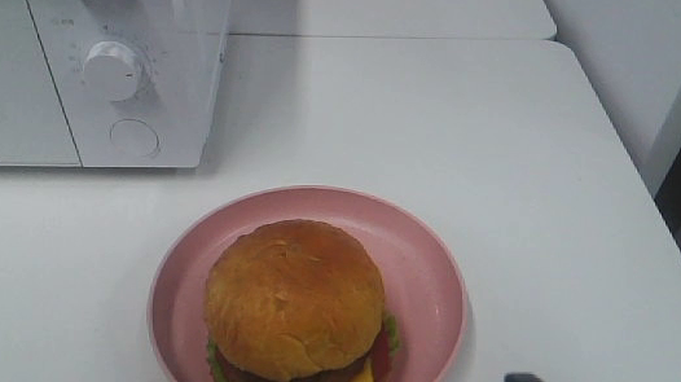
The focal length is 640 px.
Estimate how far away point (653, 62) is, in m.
0.578
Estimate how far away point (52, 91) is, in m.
0.466
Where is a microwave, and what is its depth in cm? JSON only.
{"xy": [62, 65], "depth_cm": 45.0}
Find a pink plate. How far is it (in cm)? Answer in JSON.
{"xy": [422, 277], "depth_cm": 45.8}
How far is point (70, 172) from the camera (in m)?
0.537
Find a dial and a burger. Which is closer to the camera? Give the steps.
Dial: pixel (114, 70), depth ≈ 43.5 cm
Burger: pixel (301, 326), depth ≈ 33.0 cm
Depths: 33.0 < 43.5
Closer to the camera: burger
